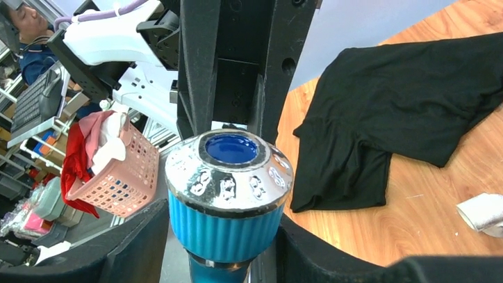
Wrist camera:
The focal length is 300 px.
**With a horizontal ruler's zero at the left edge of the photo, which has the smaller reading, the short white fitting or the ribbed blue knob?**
The ribbed blue knob

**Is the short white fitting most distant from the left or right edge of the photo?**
Left

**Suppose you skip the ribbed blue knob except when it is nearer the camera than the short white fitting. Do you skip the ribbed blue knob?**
No

